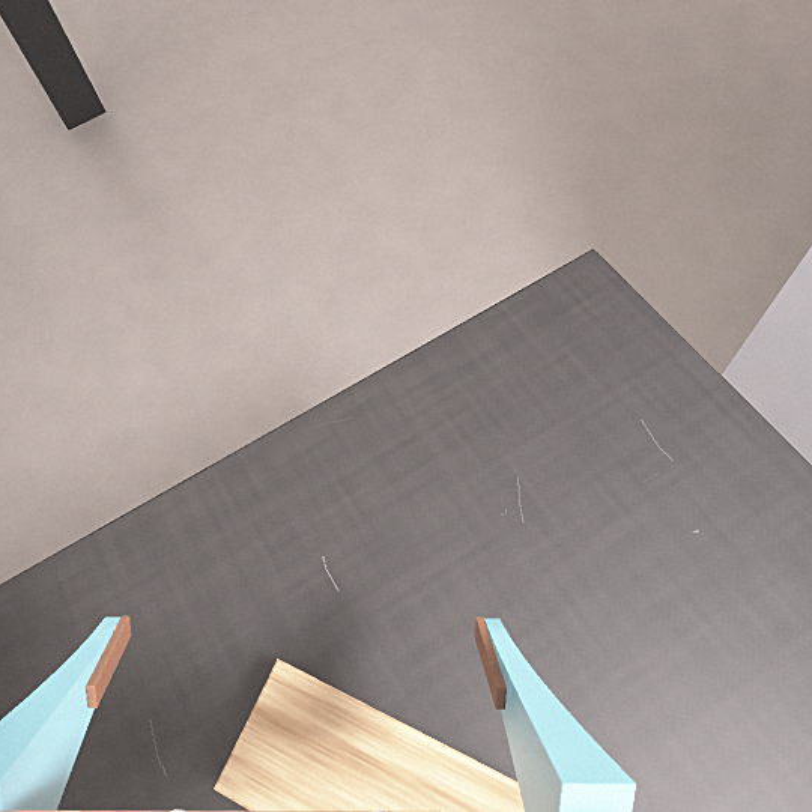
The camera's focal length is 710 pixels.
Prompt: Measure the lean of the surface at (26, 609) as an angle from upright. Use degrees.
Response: 90

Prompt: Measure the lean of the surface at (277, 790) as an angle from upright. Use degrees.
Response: 90

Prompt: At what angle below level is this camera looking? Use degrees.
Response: 63

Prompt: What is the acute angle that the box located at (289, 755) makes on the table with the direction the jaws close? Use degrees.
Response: 26

